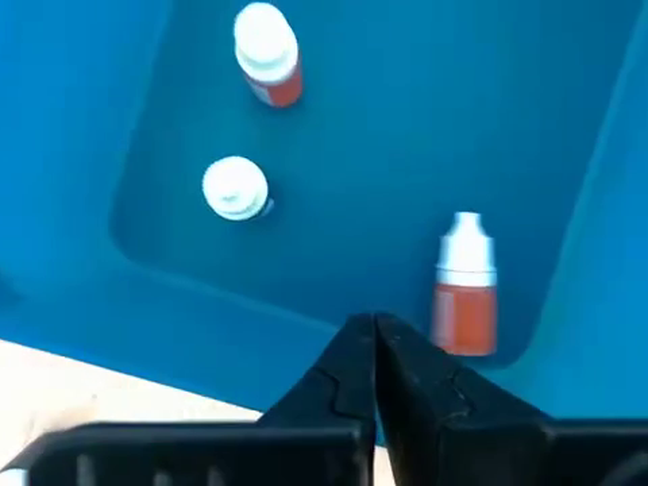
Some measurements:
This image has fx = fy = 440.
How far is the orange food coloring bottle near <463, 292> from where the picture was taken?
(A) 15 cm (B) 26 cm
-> A
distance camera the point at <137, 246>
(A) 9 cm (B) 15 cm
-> B
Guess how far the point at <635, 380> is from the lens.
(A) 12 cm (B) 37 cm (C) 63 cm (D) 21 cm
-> A
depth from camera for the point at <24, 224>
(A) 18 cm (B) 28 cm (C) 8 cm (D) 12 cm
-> D
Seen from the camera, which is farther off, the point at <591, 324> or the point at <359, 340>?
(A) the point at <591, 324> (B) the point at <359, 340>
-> A
